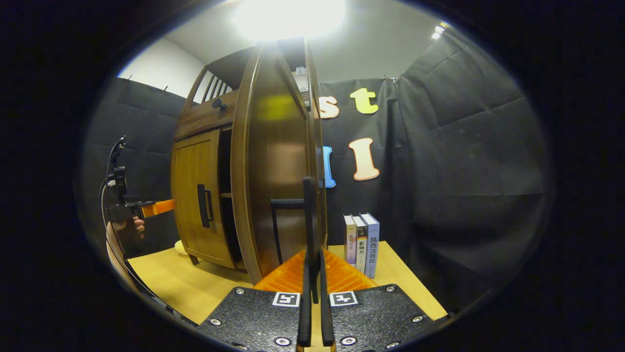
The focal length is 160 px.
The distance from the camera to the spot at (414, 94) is 67.0cm.
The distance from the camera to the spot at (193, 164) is 39.7cm.
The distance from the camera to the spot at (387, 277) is 38.9cm.
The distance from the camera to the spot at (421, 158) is 69.1cm.
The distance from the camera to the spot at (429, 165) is 64.1cm.
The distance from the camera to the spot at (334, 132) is 101.9cm.
